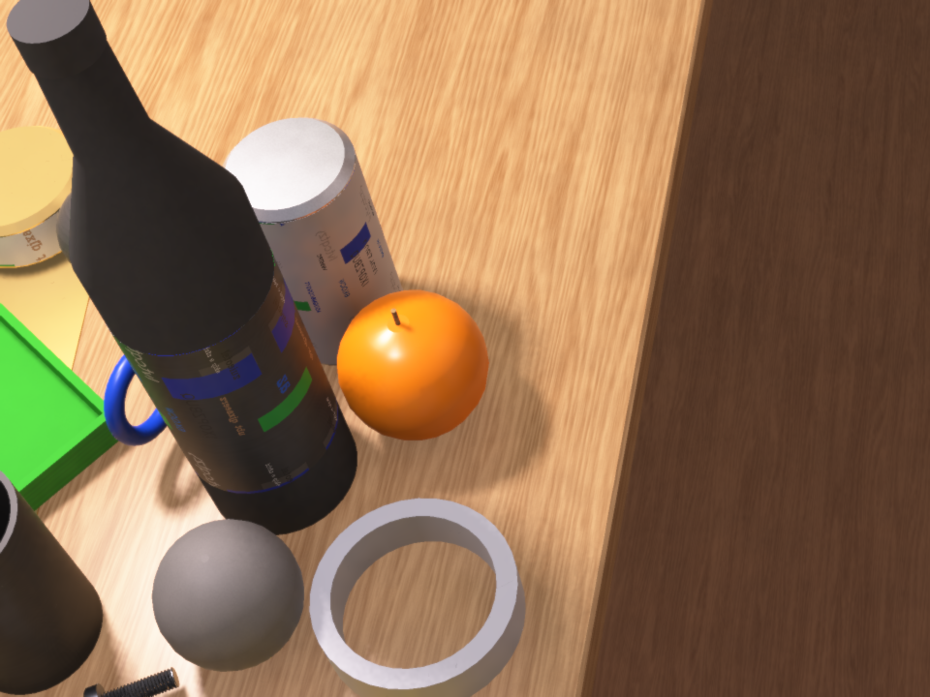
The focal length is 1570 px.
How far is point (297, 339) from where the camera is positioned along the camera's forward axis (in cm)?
68.6

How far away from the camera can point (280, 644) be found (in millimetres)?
692

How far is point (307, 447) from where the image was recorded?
2.358ft

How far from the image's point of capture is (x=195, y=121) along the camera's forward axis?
3.093 feet

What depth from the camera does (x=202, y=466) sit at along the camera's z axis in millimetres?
718

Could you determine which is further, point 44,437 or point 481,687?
point 44,437

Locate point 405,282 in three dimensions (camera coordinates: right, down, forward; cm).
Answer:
(-3.2, -3.5, 83.8)

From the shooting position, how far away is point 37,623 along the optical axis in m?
0.69

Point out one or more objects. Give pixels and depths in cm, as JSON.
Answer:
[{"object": "ball", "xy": [228, 595], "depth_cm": 67.1}, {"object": "can", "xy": [317, 223], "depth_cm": 72.4}]

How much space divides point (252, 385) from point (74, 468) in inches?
6.79

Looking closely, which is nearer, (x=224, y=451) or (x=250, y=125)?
(x=224, y=451)

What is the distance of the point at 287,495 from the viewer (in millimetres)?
733

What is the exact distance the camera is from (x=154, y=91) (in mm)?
966

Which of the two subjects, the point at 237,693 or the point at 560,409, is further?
the point at 560,409

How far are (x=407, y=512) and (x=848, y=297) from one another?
109.9 centimetres

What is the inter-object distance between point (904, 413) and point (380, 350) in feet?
3.35

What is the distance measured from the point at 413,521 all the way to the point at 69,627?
0.538ft

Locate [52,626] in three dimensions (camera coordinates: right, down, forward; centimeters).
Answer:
(-18.5, 12.5, 70.5)
